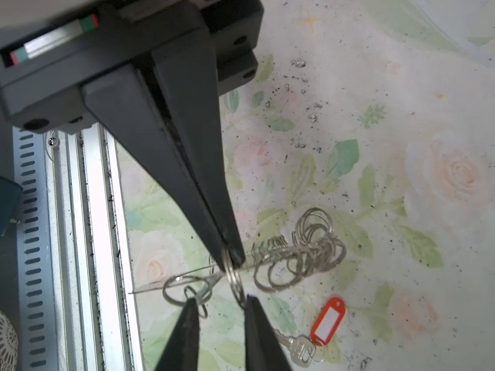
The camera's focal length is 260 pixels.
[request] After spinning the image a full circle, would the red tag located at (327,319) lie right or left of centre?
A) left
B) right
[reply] B
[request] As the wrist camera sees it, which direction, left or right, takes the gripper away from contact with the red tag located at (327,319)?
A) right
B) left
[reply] B
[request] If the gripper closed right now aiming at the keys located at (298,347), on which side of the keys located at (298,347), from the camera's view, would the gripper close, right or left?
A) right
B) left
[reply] B
